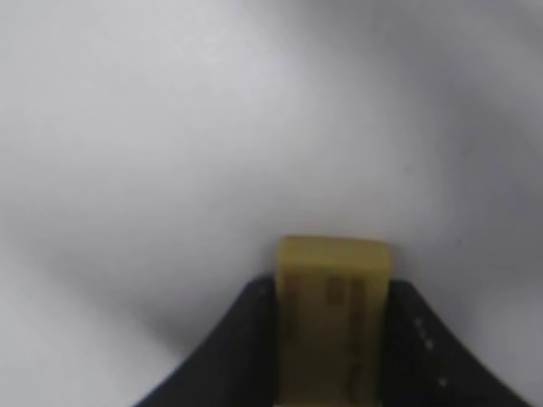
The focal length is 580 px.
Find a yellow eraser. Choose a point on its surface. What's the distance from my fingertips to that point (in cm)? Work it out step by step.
Where the fingertips would meet: pixel (326, 320), depth ≈ 12.0 cm
Yellow eraser: pixel (332, 279), depth ≈ 10.8 cm
Ahead = object depth - fingertip depth = 10.8 - 12.0 = -1.2 cm
Right of the fingertips ≈ 0.1 cm
Down from the fingertips ≈ -1.1 cm
Total distance = √(ahead² + right² + down²) = √((-1.2)² + 0.1² + (-1.1)²) = 1.6 cm
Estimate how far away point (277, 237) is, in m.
0.12
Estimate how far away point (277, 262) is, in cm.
10.9
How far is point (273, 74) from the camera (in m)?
0.11
